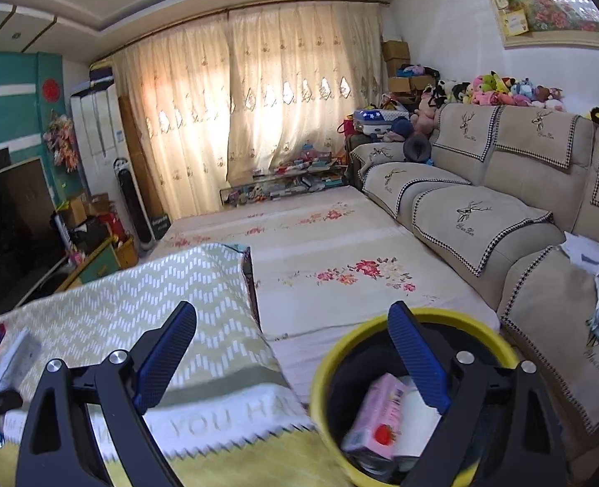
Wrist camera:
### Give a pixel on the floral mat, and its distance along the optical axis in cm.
(336, 255), 135 cm

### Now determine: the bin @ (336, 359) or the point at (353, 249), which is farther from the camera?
the point at (353, 249)

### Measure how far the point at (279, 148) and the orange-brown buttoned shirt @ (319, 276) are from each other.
I don't see an orange-brown buttoned shirt.

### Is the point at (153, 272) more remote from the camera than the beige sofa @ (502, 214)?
no

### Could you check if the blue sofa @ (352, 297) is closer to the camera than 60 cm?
I don't see any blue sofa in this image.

